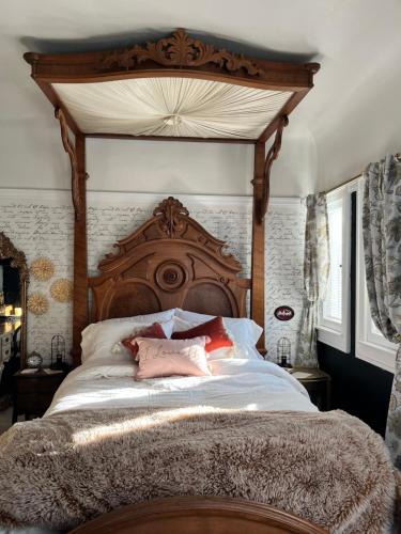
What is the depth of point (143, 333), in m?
3.12
